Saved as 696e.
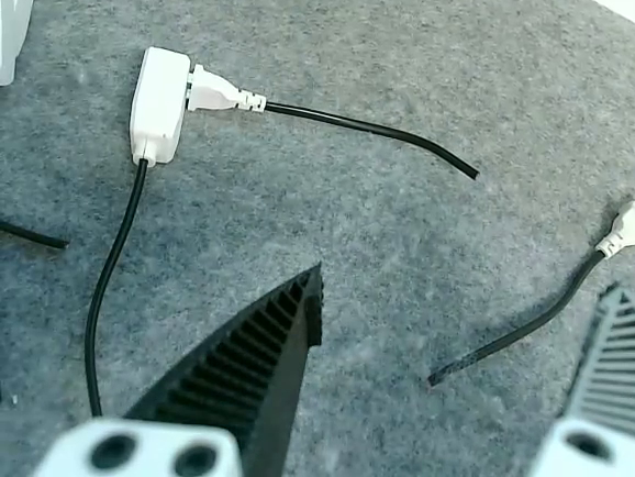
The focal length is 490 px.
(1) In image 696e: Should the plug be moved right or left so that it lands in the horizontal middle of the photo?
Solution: right
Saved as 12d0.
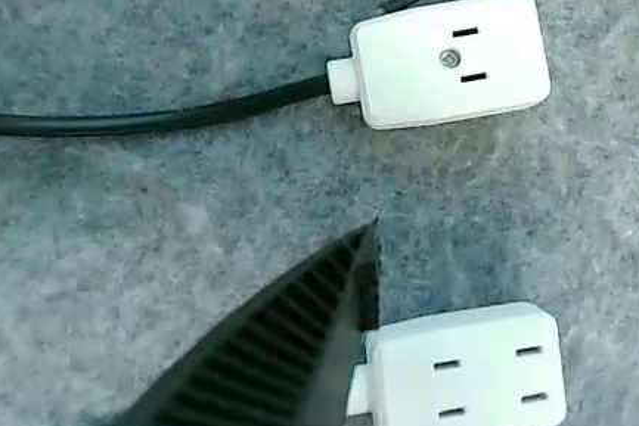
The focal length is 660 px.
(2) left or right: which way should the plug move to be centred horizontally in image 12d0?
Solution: left
